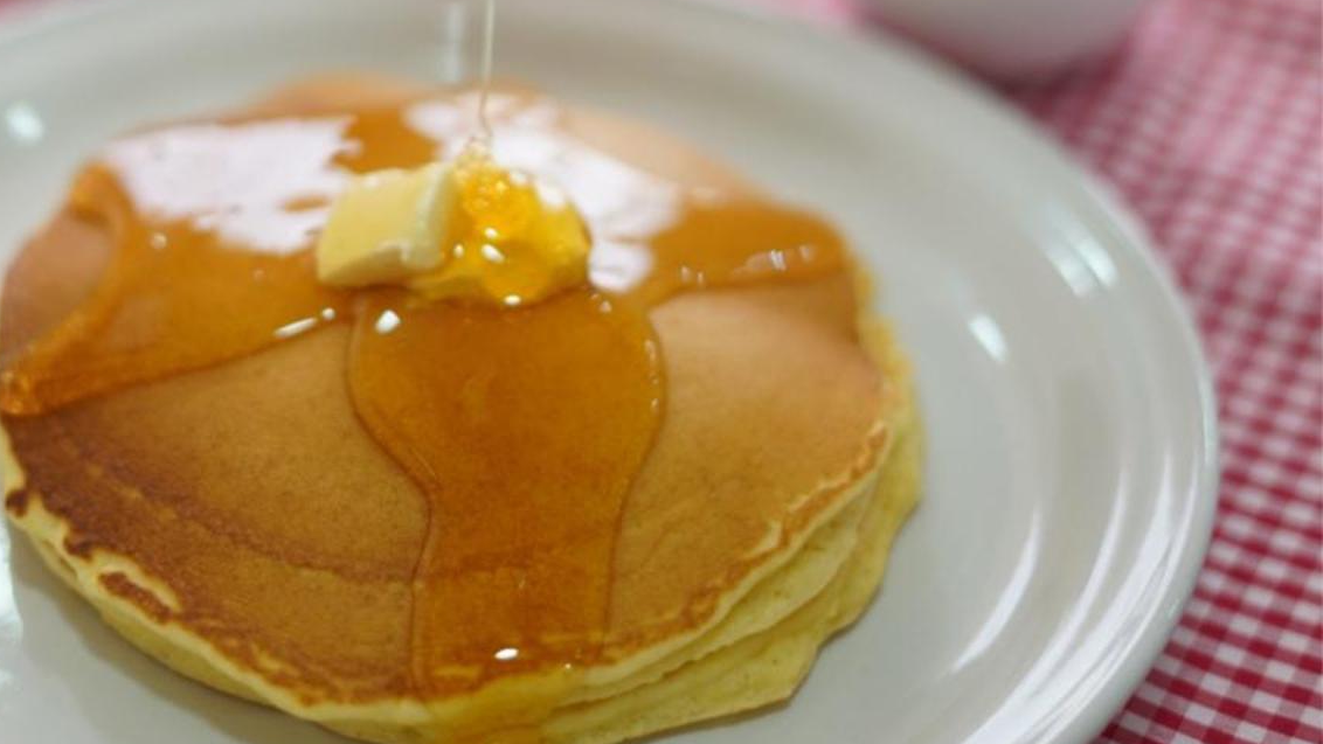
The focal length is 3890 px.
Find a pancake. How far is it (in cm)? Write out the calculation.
Location: (346, 510)
Edge pixels: (9, 482), (914, 468)
Size in the image = √((914 − 9)² + (482 − 468)²) = 905 px
Real size ≈ 12.8 cm
Distance = focal length × real size / size in the image = 3890 × 12.8 / 905 = 55.0 cm
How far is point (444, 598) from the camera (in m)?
0.54
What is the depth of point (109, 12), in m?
0.66
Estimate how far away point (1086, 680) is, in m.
0.54
